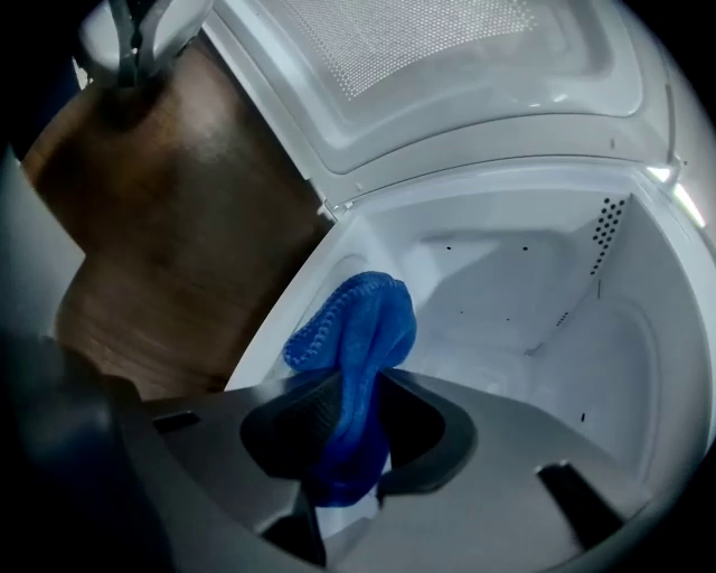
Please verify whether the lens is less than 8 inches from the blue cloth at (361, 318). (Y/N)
Y
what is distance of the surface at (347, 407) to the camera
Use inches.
Maybe 3.7 inches.
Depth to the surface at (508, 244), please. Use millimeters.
I'd say 104 millimeters.
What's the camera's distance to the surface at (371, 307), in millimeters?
Estimated at 104 millimeters.
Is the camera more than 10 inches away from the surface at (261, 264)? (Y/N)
N
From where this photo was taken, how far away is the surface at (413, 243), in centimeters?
Approximately 14.1 centimeters.
